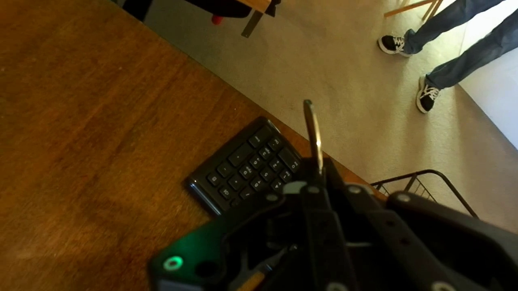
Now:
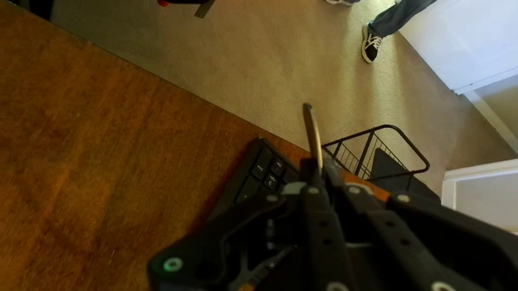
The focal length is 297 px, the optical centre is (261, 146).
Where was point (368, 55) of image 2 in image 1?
[423, 105]
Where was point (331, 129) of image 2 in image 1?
[374, 171]
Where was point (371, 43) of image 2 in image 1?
[427, 94]
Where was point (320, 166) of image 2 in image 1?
on the gripper
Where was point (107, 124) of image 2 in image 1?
[139, 79]
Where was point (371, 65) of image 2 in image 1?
[426, 116]
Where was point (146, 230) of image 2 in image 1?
[150, 163]
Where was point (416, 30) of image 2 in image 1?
[481, 87]
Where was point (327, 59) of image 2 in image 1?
[377, 103]
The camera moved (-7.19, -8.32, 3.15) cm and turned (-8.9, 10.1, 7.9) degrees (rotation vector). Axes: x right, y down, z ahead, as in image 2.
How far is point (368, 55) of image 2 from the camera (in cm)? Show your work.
Match in image 1: (423, 105)
Lens distortion: small
Corrected for the turn = (423, 105) rotated by (8.9, -10.1, -7.9) degrees = (355, 44)
Disparity in x = 355 - 368 = -13 px
Pixels from centre = 355 - 261 = 94 px
Depth = (focal length × move right - pixels from centre × move ahead) / disparity = (297 × (-7.19) - 94 × 3.15) / (-13) = (-2135.43 - 296.1) / (-13) = -2431.53 / (-13) = 187.0 cm
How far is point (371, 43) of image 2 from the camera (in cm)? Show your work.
Match in image 1: (427, 94)
Lens distortion: small
Corrected for the turn = (427, 94) rotated by (8.9, -10.1, -7.9) degrees = (358, 32)
Disparity in x = 358 - 371 = -13 px
Pixels from centre = 358 - 261 = 97 px
Depth = (focal length × move right - pixels from centre × move ahead) / disparity = (297 × (-7.19) - 97 × 3.15) / (-13) = (-2135.43 - 305.55) / (-13) = -2440.98 / (-13) = 187.8 cm
